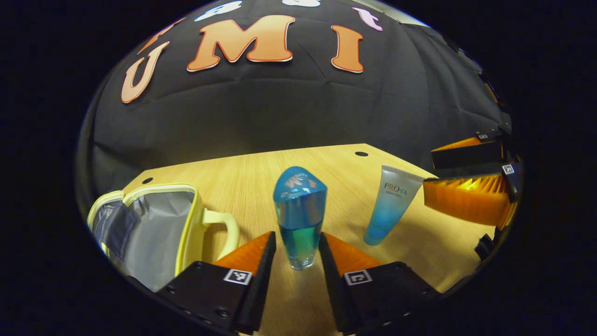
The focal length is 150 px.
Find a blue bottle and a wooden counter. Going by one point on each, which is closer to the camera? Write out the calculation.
Blue bottle: at (300, 217), depth: about 9.6 cm
Wooden counter: at (326, 168), depth: about 44.4 cm
Depths: 9.6 < 44.4
Closer to the camera: blue bottle
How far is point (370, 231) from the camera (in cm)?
18.2
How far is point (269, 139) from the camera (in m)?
0.570
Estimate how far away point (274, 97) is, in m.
0.477
